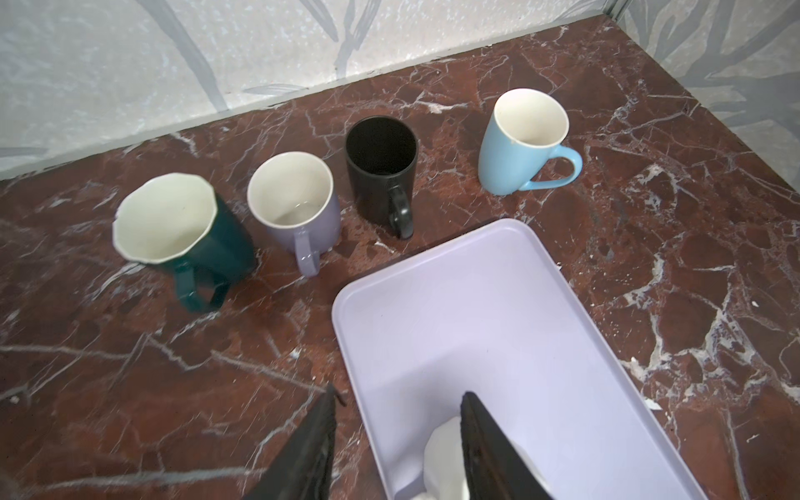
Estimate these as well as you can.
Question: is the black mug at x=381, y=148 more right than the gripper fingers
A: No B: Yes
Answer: A

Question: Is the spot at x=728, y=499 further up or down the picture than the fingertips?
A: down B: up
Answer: A

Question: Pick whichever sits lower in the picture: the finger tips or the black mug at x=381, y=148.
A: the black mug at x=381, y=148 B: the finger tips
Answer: B

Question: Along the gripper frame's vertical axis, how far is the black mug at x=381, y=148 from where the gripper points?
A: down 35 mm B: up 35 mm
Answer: B

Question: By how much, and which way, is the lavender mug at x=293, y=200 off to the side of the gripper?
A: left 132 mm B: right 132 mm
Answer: A

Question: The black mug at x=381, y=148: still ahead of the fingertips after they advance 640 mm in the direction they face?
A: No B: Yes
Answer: A

